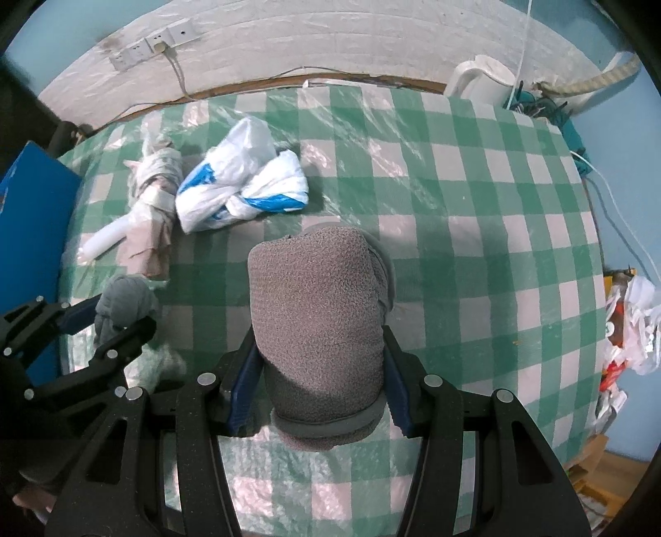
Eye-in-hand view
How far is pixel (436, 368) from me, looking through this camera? It's about 6.6 inches away.
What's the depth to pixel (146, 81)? Roughly 21.5 inches from the viewpoint.
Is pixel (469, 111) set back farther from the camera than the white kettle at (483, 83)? Nope.
